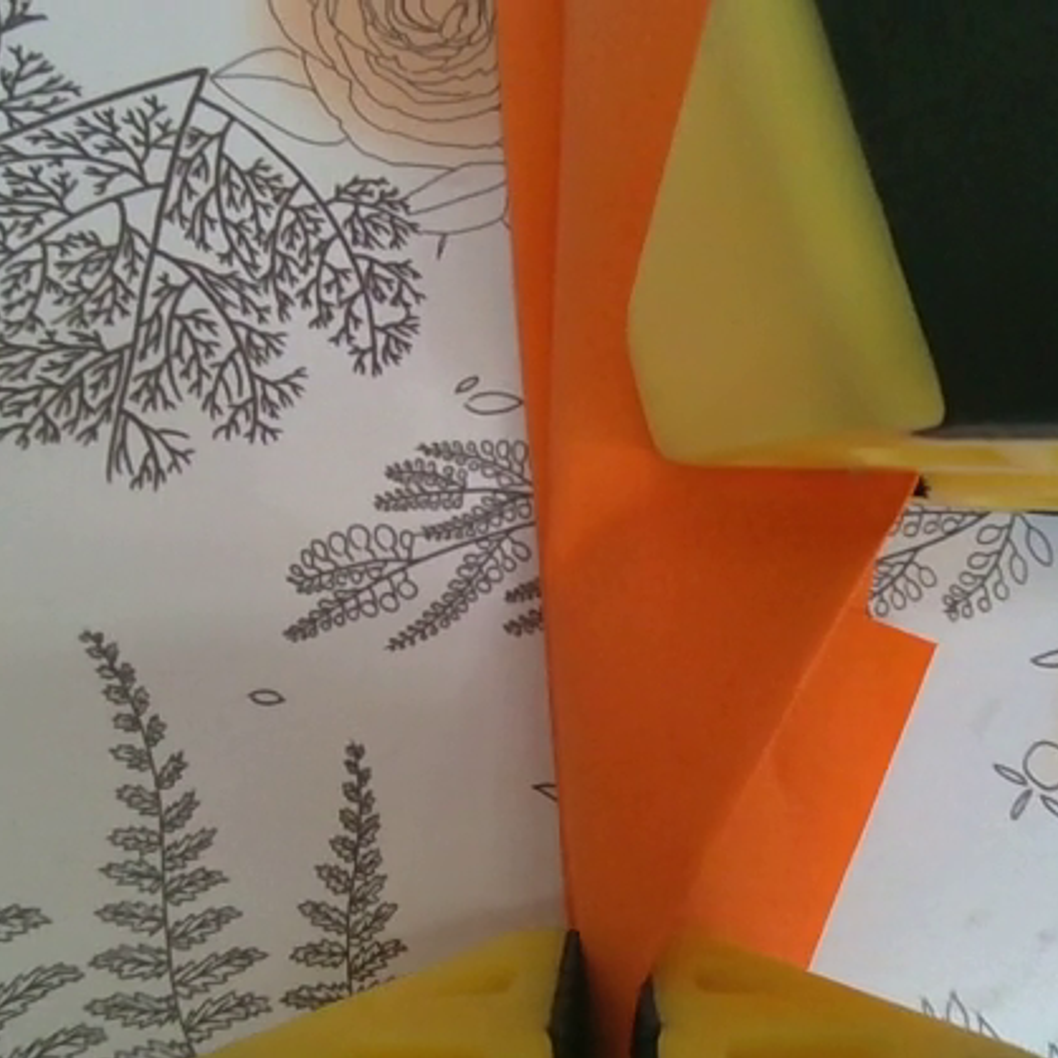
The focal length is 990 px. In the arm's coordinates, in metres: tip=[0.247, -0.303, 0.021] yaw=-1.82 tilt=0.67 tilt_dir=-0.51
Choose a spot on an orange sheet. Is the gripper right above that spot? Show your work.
Orange sheet: at (631, 709)
Going straight down, the gripper lands at: (607, 969)
Gap right in the picture ≈ 0.002 m
Gap up in the picture ≈ 0.025 m
Picture right, in the arm's axes = (cos(yaw), sin(yaw)) = (cos(-1.82), sin(-1.82)) = (-0.247, -0.969)
Picture up, in the arm's axes = (-sin(yaw), cos(yaw)) = (0.969, -0.247)
Move = gap right × picture right + gap up × picture up = 0.002 × (-0.247, -0.969) + 0.025 × (0.969, -0.247) = (0.024, -0.008) m
New position = tip + move = (0.247, -0.303) + (0.024, -0.008) = (0.271, -0.311) m
Length of the move = √(0.024² + (-0.008)²) = 0.025 m
Lined up (within 0.02 m)? 0.025 ≥ 0.02, so no
